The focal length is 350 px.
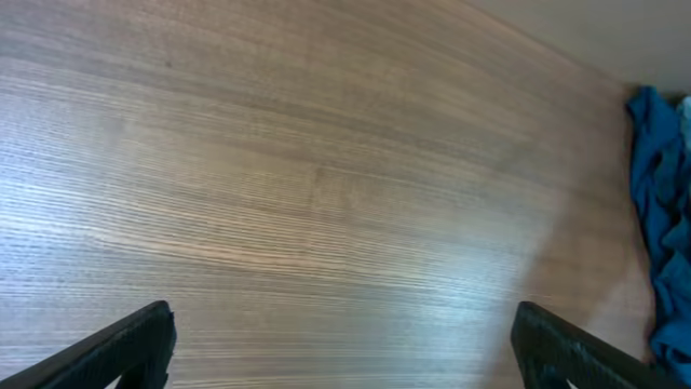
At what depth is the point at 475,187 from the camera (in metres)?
0.41

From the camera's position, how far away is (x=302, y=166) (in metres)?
0.33

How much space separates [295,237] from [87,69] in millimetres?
212

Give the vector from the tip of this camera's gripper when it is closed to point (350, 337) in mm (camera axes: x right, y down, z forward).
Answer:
(5, 94, 219)

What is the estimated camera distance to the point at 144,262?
0.26 meters

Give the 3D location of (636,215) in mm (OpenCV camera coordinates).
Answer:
(451, 31, 538)

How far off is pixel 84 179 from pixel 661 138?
0.76 metres

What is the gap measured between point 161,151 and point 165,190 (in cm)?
3.3

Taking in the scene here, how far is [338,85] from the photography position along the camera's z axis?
14.33 inches

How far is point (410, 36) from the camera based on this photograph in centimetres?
42.0

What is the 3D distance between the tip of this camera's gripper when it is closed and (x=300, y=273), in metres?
0.22

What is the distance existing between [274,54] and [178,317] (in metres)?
0.25

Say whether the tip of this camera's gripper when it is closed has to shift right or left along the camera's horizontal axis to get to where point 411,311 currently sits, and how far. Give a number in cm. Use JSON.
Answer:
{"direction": "right", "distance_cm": 6.5}

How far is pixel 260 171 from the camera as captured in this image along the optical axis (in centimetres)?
31.2

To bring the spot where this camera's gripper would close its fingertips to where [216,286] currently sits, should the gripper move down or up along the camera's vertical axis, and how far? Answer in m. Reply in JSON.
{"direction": "down", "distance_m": 0.039}

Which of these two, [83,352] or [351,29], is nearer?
[83,352]

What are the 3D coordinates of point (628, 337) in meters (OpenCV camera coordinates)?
(0.384, 0.193, 0.470)

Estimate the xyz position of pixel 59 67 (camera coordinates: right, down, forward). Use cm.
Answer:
(-21.9, -9.8, 26.5)

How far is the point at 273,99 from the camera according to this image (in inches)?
13.04

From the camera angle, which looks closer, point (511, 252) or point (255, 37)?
point (255, 37)

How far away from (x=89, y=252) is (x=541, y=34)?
2.005 feet

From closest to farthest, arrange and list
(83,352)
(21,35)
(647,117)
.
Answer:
(83,352) → (21,35) → (647,117)

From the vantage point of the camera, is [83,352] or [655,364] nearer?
[83,352]

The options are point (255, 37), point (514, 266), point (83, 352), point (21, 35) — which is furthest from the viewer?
point (514, 266)

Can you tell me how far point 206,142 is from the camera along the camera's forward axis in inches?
11.75

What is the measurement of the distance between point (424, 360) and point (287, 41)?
0.34m

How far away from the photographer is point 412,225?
1.201 ft
